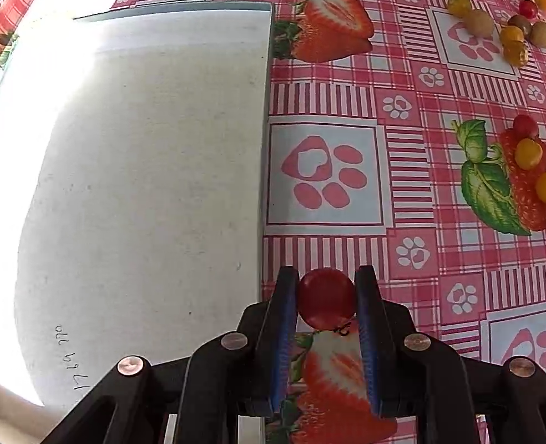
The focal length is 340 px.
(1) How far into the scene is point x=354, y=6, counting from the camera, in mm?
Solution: 221 mm
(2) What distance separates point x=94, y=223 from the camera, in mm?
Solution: 184 mm
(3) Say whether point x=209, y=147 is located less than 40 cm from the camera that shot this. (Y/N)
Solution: Y
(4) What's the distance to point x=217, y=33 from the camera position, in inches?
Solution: 8.1 in
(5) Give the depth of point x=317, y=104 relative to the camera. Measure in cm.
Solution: 19.8 cm
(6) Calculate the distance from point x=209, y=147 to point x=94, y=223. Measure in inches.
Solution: 3.3 in
